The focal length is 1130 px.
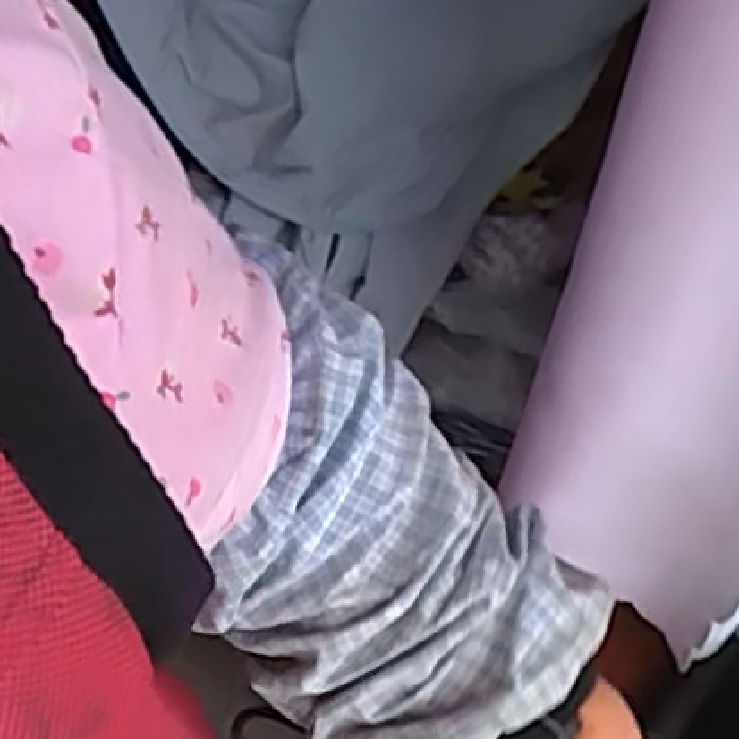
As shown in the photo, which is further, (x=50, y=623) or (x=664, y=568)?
(x=664, y=568)

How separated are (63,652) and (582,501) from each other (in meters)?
0.50

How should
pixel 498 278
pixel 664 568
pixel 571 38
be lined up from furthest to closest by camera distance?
pixel 498 278 → pixel 571 38 → pixel 664 568

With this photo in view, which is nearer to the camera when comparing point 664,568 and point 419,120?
point 664,568

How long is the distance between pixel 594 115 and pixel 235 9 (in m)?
0.26

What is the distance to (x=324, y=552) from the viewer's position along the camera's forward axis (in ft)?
1.20

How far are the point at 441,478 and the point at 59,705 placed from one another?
0.21m

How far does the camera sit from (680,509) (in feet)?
2.01

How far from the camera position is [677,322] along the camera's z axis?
21.88 inches

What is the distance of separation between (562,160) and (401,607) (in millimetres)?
528

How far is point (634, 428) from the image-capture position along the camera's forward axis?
1.976 ft

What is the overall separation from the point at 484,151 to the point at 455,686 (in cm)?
46.5

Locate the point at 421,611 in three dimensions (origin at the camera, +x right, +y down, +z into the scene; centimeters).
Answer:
(1.7, 8.1, 37.1)

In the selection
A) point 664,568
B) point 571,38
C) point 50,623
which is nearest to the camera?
point 50,623

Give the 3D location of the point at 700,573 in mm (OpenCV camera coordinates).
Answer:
(182, 114, 629)

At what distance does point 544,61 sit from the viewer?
0.77 metres

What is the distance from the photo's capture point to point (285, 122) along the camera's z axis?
80.7cm

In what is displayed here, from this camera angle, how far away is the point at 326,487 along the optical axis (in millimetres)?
359

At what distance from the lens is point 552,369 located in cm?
62.5

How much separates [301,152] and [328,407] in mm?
482

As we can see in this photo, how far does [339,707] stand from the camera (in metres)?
0.38

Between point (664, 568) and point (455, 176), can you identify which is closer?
point (664, 568)

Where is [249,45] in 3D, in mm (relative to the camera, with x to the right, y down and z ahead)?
(-84, -217, 817)
